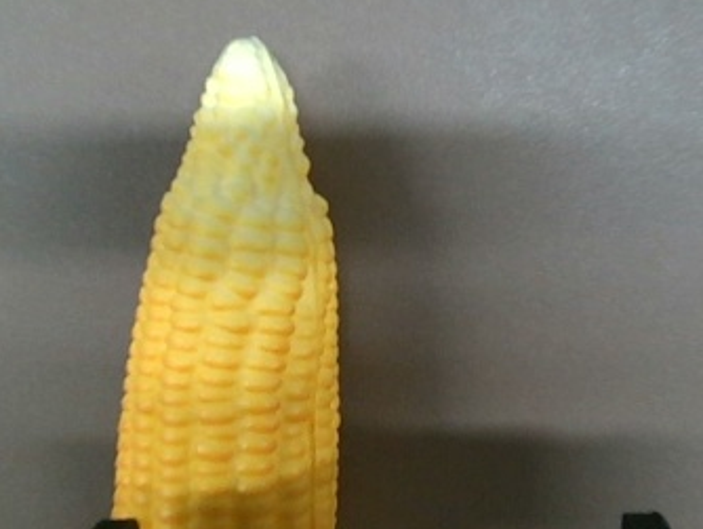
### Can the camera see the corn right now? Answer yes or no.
yes

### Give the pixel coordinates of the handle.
no handle in this image

